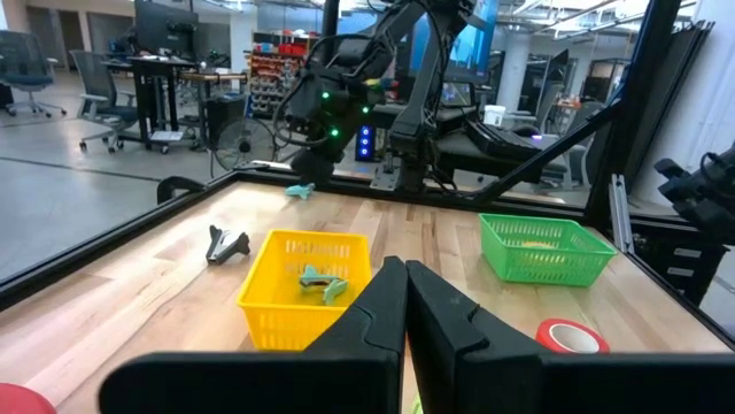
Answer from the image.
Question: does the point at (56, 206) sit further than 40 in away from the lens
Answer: Yes.

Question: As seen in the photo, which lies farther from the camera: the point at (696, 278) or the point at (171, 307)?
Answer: The point at (696, 278) is more distant.

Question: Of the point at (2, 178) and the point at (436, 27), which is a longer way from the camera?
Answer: I think the point at (2, 178).

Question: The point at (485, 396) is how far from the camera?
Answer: Depth: 1.9 in.

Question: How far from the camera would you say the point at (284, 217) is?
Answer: I'd estimate 25.1 in.

